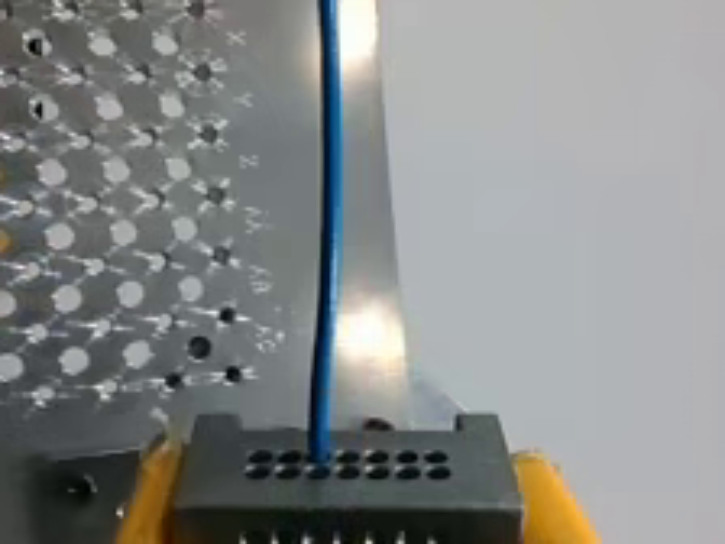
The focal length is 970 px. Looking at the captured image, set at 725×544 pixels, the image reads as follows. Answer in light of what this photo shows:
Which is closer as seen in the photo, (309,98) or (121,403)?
(121,403)

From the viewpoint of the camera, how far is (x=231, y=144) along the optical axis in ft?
1.068

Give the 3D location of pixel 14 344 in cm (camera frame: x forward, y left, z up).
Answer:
(30.4, 11.0, -2.3)

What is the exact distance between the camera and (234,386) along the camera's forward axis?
1.059 ft

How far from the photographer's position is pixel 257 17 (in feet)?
1.081

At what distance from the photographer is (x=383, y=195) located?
340 millimetres

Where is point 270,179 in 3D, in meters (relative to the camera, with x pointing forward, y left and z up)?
(0.329, 0.031, 0.031)

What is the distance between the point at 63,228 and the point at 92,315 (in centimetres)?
2.9

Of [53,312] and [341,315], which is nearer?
[53,312]

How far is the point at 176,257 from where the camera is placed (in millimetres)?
319

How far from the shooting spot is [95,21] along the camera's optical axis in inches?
12.37

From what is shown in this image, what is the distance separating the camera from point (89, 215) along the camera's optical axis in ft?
1.023

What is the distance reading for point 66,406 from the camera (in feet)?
1.009

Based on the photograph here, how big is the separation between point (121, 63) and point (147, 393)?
0.350 feet

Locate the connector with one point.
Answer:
(341, 493)

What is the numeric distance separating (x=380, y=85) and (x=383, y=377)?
0.101m
